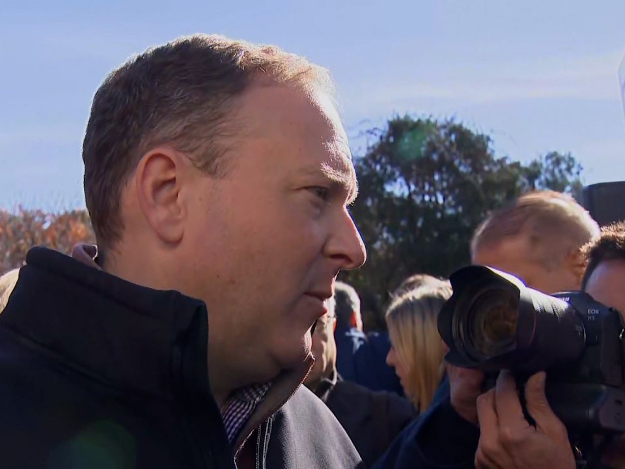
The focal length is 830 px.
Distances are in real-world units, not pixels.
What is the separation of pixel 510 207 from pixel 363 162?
52.2 feet

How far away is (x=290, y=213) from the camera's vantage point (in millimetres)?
1596

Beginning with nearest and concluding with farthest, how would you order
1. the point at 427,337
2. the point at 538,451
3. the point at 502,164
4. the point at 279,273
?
the point at 279,273 < the point at 538,451 < the point at 427,337 < the point at 502,164

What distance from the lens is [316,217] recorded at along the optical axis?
64.3 inches

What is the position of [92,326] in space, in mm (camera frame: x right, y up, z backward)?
(-379, -158, -1422)

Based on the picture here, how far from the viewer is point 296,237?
1.60 m

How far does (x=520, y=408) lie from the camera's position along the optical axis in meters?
2.11

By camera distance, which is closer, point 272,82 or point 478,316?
point 272,82

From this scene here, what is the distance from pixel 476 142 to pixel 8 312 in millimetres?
18251

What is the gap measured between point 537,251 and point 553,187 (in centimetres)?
1734

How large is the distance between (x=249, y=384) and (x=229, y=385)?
0.16 ft

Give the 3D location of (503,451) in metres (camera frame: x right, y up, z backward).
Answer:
(0.49, -0.55, -2.11)

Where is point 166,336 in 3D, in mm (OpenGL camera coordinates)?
(-244, -170, -1385)

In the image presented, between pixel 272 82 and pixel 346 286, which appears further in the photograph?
pixel 346 286

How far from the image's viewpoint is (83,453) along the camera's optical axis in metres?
1.35

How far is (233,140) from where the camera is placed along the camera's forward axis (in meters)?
1.61

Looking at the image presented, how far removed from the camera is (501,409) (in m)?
2.13

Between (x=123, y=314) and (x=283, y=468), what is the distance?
1.97ft

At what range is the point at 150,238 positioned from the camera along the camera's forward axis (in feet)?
5.29

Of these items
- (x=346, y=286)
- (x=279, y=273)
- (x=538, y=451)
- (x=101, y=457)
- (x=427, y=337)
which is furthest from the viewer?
(x=346, y=286)

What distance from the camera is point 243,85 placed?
5.45 ft

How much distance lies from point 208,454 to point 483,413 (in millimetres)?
981
